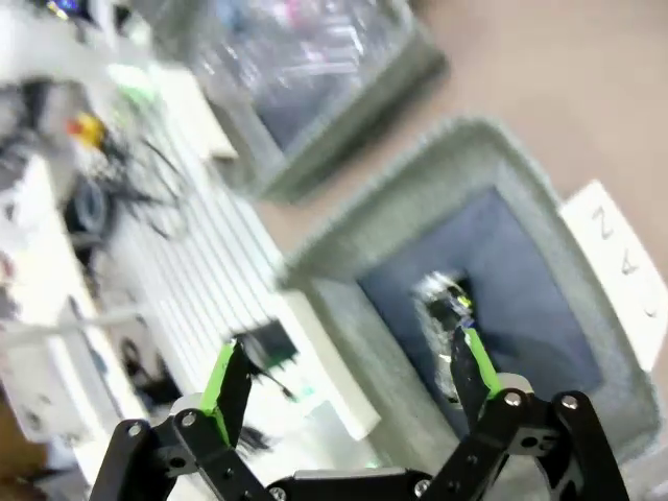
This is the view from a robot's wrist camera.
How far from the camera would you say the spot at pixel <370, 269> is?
0.371 m

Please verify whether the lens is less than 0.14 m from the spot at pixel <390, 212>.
no

